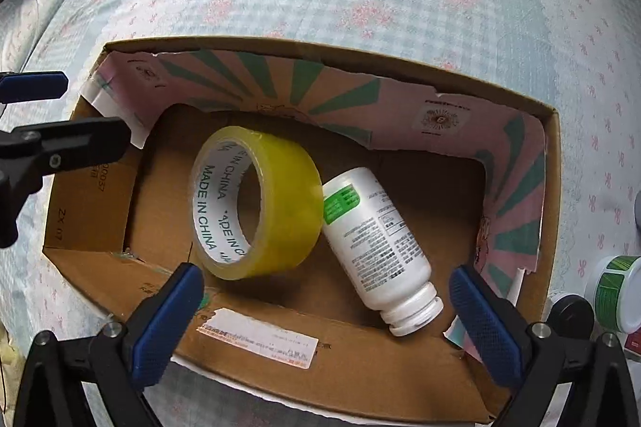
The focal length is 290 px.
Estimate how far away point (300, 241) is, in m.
0.16
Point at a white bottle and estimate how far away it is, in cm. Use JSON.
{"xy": [383, 259], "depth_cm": 16.1}
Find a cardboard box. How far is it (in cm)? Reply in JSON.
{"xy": [134, 204], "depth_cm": 23.9}
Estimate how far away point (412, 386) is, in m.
0.12
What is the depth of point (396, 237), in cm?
16.6
